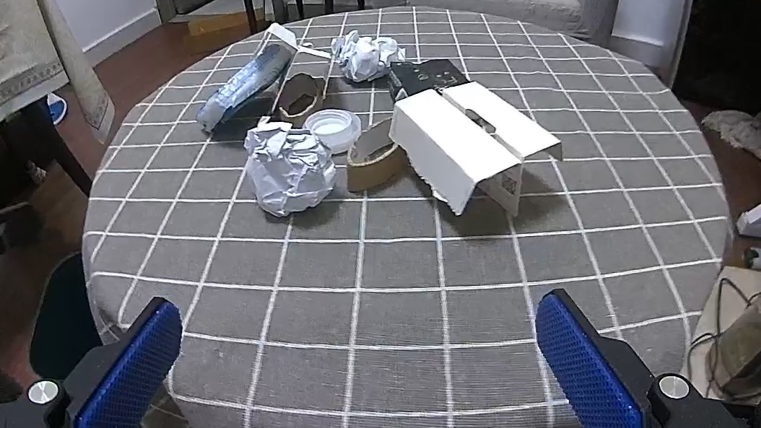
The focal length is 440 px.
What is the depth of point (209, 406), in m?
0.163
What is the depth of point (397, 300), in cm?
20.1
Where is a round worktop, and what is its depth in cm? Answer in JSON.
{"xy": [431, 260], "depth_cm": 21.9}
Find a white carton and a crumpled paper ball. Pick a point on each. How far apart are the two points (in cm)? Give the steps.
White carton: at (467, 151), depth ≈ 21.7 cm
Crumpled paper ball: at (292, 171), depth ≈ 23.2 cm
Difference in the image plane ≈ 9.0 cm
Depth difference = 23.2 - 21.7 = 1.5 cm
Total distance = √(difference in the image plane² + depth difference²) = √(9.0² + 1.5²) = 9.1 cm
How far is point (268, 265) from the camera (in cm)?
22.3
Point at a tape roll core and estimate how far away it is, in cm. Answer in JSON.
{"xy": [375, 164], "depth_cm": 25.5}
